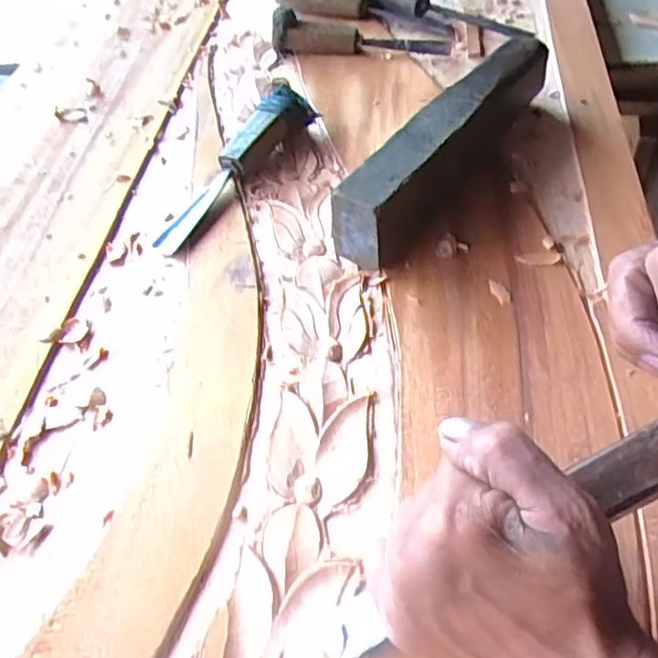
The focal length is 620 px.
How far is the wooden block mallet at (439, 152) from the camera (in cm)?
48.3
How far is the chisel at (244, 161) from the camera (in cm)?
50.3
